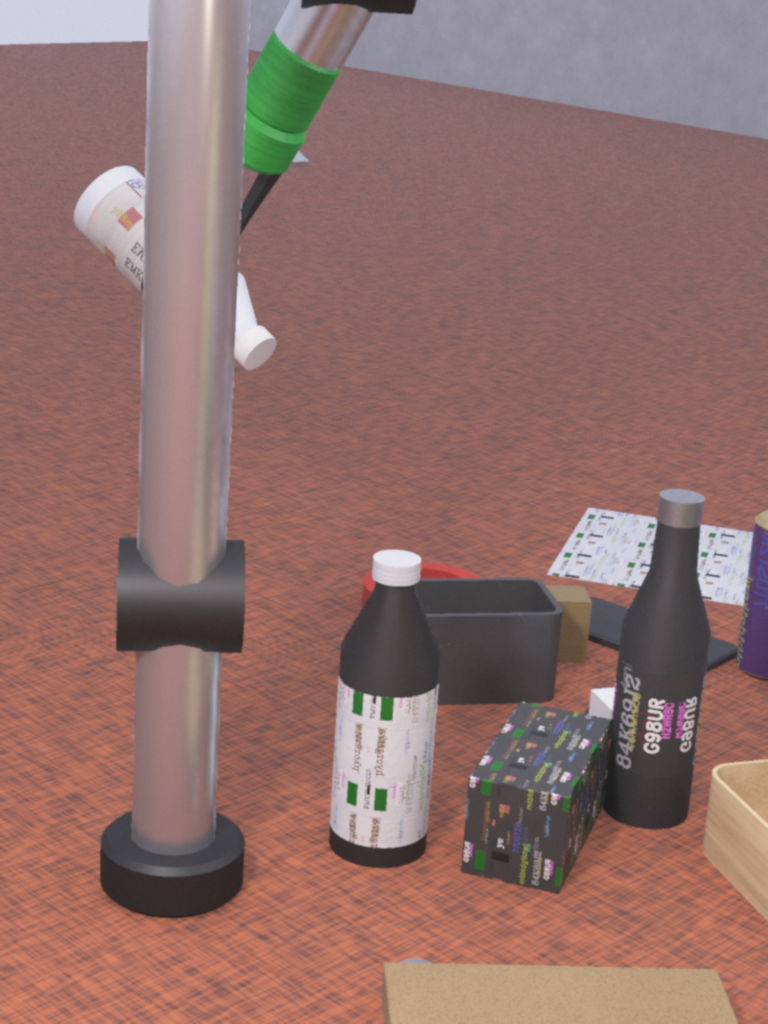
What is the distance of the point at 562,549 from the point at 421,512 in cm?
15.9

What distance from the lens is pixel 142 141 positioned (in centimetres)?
414.5

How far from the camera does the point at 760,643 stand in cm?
155.6

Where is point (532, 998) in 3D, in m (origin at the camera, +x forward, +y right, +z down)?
(1.064, 0.082, 0.270)

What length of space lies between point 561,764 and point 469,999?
221mm

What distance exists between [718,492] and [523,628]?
2.058ft

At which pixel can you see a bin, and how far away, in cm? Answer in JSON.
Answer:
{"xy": [493, 641], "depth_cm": 147.3}

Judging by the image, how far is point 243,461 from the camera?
203.8cm

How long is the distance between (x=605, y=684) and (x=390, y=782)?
0.367 meters

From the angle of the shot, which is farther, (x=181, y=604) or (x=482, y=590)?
(x=482, y=590)

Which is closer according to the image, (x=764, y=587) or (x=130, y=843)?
(x=130, y=843)

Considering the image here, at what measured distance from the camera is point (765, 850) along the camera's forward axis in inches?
47.42

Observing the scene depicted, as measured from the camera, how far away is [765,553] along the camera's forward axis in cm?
153.5

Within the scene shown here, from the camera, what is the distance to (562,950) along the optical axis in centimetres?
115.8

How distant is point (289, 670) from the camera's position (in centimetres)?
152.7

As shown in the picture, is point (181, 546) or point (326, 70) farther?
point (326, 70)

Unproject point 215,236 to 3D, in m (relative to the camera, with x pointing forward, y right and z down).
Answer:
(1.017, -0.089, -0.146)

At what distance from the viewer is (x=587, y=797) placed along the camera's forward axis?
126.5 centimetres
